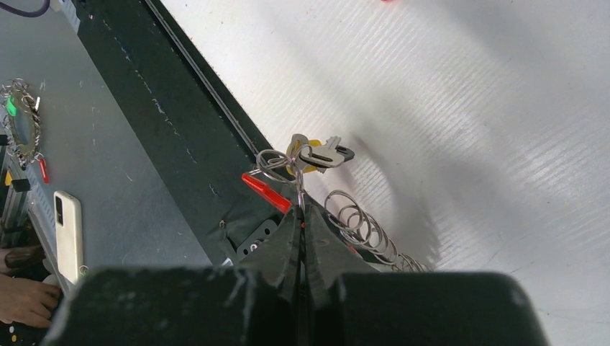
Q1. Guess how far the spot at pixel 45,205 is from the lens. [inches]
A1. approx. 24.1 inches

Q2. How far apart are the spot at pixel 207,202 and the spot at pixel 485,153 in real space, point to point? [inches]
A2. approx. 10.8 inches

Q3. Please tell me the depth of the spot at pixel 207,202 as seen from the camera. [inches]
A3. approx. 13.8 inches

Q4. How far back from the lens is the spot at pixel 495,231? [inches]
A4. approx. 8.0 inches

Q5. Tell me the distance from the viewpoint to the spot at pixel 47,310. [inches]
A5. approx. 23.4 inches

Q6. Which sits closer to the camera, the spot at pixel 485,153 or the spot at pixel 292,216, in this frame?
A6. the spot at pixel 292,216

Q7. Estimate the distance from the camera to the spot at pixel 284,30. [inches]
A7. approx. 10.5 inches

